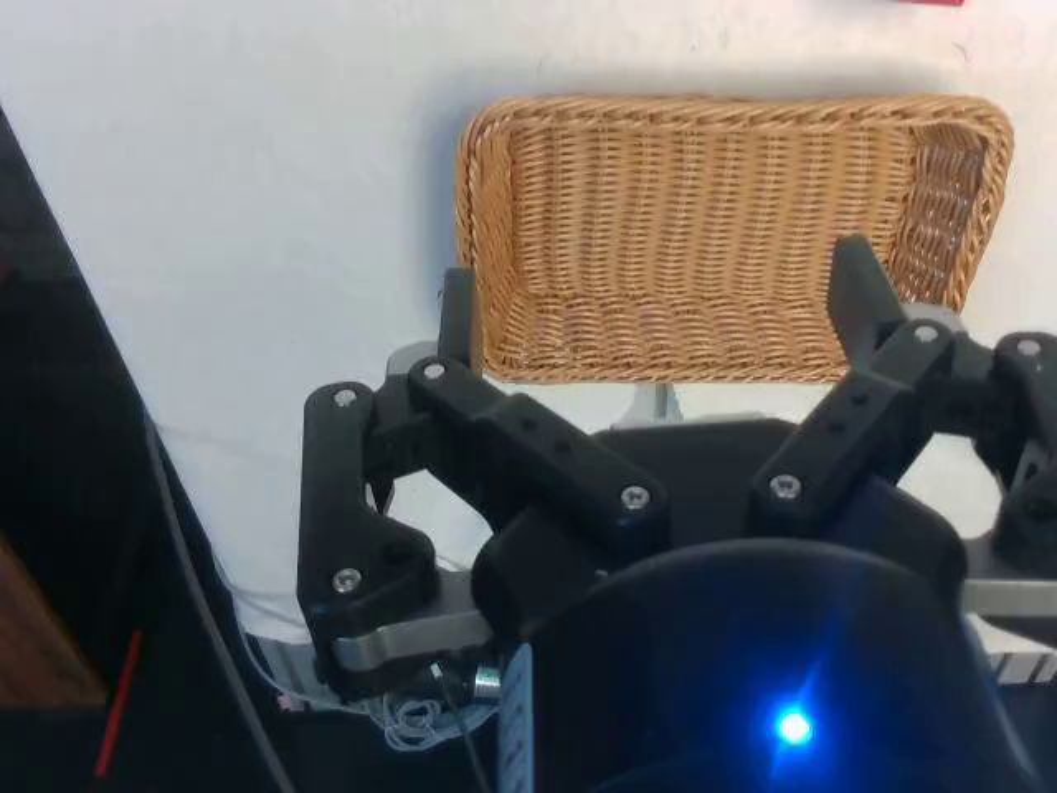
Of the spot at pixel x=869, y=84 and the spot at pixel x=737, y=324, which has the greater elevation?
spot at pixel x=737, y=324
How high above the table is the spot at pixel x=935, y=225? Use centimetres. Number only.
3.2
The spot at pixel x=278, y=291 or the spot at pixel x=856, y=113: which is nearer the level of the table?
spot at pixel x=278, y=291
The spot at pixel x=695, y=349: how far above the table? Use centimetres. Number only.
4.6
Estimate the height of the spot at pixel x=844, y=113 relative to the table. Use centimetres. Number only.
5.8
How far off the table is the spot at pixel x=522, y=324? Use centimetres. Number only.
3.2
